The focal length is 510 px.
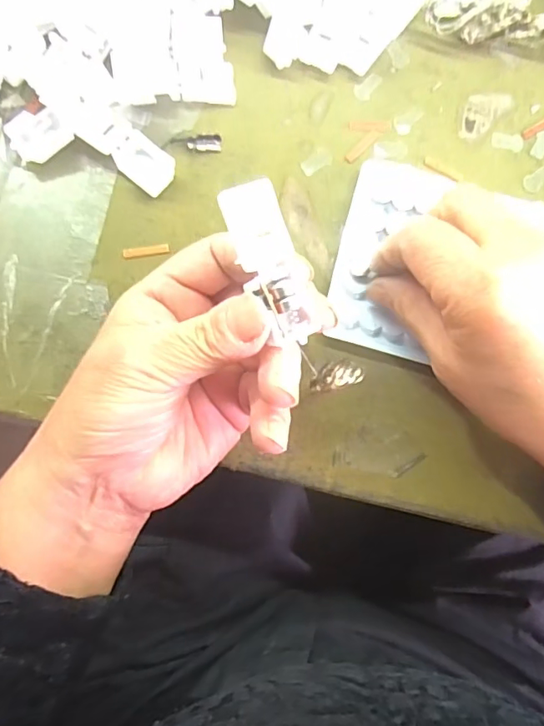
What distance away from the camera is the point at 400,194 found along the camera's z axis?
0.839 ft

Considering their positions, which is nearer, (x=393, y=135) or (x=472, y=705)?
(x=472, y=705)

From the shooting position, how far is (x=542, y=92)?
11.03 inches

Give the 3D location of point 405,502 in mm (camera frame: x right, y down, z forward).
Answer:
(65, 68, 248)

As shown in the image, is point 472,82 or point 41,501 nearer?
point 41,501

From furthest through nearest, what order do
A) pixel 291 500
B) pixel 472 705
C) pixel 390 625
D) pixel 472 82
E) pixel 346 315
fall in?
1. pixel 291 500
2. pixel 390 625
3. pixel 472 82
4. pixel 346 315
5. pixel 472 705

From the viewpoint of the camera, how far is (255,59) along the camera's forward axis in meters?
0.27

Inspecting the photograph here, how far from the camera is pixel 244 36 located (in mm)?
266

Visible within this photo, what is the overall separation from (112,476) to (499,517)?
184 mm

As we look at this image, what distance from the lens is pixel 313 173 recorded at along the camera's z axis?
263 millimetres

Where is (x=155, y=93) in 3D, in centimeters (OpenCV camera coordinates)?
(-5.8, -13.5, 25.5)

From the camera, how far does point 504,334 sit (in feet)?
0.57

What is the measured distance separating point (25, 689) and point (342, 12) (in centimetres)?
35.0

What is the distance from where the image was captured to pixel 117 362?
0.593 feet

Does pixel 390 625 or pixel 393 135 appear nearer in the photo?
pixel 393 135

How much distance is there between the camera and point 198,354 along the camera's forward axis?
0.17m

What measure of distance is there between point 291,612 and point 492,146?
0.30 metres

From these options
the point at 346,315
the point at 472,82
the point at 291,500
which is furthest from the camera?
the point at 291,500

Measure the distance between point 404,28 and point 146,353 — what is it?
23.3 centimetres

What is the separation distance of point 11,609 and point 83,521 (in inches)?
1.58

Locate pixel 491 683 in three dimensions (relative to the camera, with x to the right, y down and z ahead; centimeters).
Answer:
(14.0, 20.4, 32.5)

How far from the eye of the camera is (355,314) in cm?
25.3

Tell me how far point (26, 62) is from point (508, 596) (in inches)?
16.28
